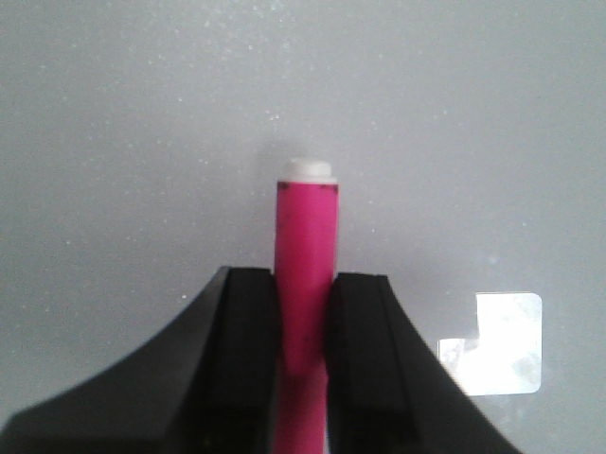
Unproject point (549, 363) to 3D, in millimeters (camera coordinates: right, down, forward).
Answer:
(77, 50, 148)

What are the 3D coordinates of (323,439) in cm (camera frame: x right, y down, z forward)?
(0.5, 5.7, 11.4)

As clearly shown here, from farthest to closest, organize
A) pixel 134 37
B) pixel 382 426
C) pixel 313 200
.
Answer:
pixel 134 37 → pixel 313 200 → pixel 382 426

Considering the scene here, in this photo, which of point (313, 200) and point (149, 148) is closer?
point (313, 200)

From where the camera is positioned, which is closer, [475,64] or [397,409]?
[397,409]

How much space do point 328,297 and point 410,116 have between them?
63 mm

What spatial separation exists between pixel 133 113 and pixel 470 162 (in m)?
0.101

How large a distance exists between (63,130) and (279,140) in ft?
0.205

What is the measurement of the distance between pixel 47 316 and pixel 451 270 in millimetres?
123

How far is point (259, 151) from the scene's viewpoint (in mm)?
139

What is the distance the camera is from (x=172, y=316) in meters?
0.142

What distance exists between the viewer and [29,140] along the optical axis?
136mm

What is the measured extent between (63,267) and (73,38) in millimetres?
67

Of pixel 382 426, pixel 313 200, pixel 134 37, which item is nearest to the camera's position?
pixel 382 426

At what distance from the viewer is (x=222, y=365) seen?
81mm

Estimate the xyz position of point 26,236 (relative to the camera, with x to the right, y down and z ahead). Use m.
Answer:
(-0.082, 0.009, 0.138)

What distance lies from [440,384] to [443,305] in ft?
0.230

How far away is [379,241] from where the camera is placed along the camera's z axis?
0.143 metres

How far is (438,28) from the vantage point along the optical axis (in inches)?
5.44

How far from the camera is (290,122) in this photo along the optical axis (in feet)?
0.455

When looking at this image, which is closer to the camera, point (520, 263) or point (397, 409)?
point (397, 409)

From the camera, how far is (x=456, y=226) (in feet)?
0.470

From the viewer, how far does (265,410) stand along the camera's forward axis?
0.244 feet
